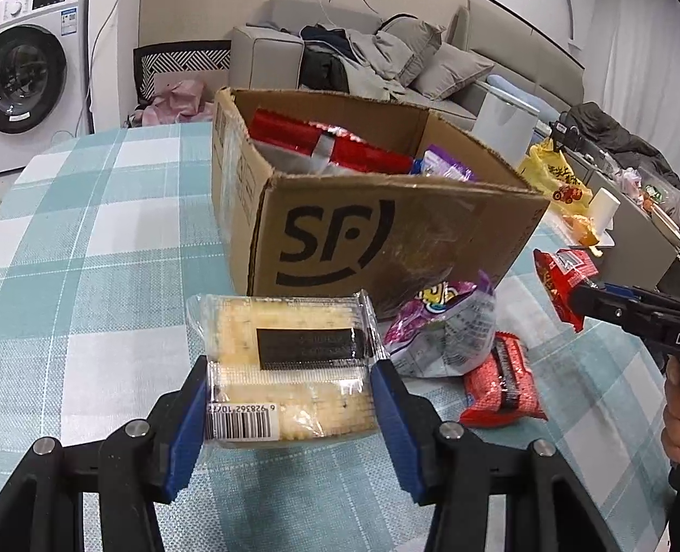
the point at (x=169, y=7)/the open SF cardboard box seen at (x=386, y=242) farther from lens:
the point at (x=169, y=7)
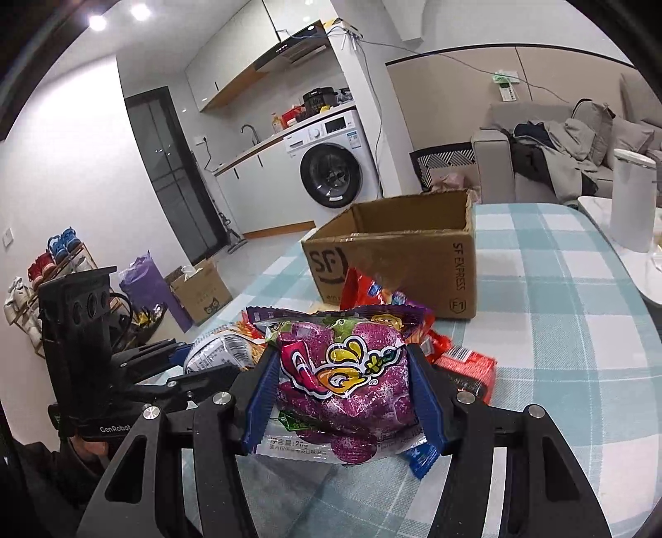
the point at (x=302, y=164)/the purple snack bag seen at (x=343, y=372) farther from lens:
the point at (x=302, y=164)
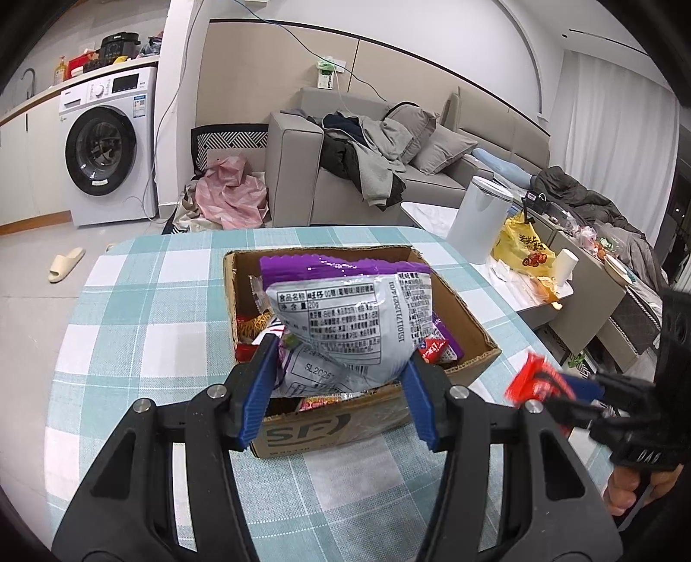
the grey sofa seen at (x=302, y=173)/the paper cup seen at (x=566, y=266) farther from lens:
the grey sofa
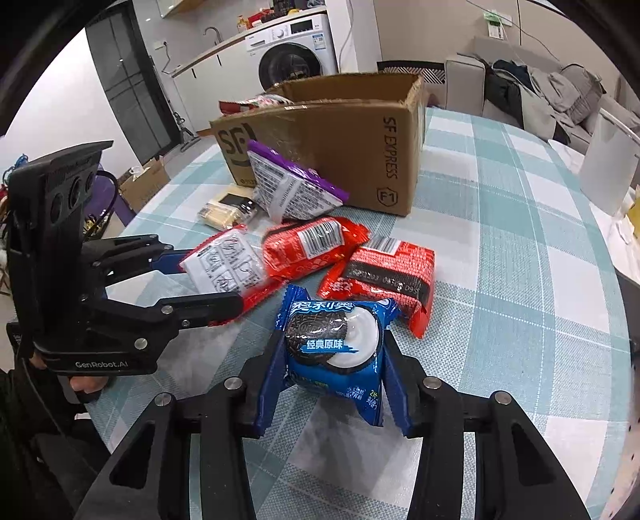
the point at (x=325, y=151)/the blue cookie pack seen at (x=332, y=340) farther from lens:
the point at (x=325, y=151)
